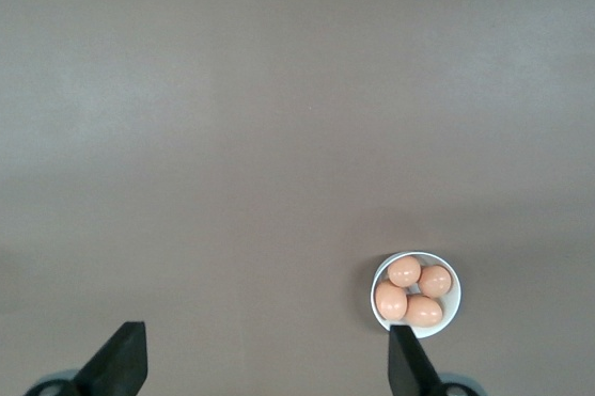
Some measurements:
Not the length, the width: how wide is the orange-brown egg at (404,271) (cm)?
4.2 centimeters.
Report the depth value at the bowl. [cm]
53.9 centimeters.
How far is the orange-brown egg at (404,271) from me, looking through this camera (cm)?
52.7 centimeters.
